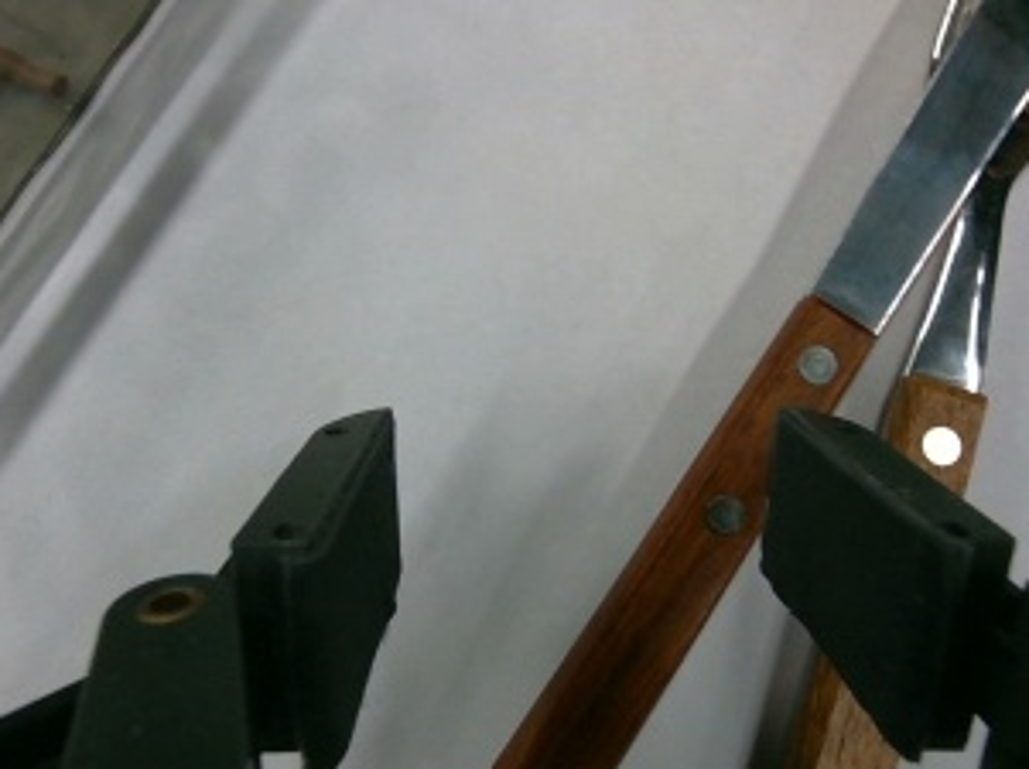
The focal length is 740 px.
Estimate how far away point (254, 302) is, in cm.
13.4
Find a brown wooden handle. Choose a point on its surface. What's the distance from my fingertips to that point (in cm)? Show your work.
Where the fingertips would meet: pixel (586, 460), depth ≈ 11.4 cm
Brown wooden handle: pixel (555, 763), depth ≈ 11.5 cm
Ahead = object depth − fingertip depth = 11.5 − 11.4 = 0.1 cm
Right of the fingertips ≈ -0.5 cm
Down from the fingertips ≈ 4.8 cm
Total distance = √(ahead² + right² + down²) = √(0.1² + (-0.5)² + 4.8²) = 4.8 cm
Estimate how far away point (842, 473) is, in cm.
7.8
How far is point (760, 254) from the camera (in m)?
0.14
